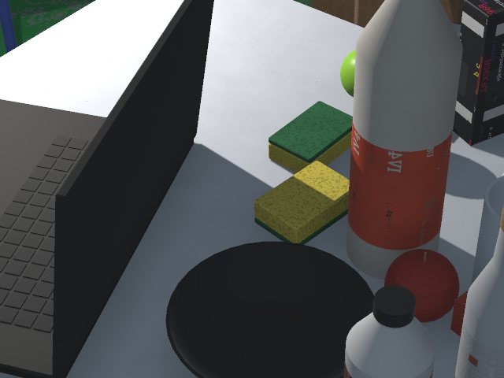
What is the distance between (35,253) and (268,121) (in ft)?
1.029

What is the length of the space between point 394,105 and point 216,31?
50.6 centimetres

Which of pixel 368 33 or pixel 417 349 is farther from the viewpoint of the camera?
pixel 368 33

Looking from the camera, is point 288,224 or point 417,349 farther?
point 288,224

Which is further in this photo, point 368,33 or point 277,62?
point 277,62

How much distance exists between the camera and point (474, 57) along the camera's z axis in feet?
3.706

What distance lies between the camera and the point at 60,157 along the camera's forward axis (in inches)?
46.17

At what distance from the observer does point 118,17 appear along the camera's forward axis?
1.402 m

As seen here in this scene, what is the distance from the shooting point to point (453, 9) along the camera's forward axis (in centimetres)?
263.9

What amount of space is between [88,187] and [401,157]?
271mm

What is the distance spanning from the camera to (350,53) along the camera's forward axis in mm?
1239

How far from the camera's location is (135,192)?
1.004 metres

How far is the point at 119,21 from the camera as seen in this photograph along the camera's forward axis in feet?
4.577

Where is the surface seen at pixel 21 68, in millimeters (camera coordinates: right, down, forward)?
(-274, -144, 1321)

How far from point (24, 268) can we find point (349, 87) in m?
0.417

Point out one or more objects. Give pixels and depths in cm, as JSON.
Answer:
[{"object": "bowl", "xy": [267, 313], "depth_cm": 100.8}]

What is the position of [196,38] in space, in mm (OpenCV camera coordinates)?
(-53, -143, 1060)

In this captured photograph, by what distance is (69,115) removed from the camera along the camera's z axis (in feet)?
4.029
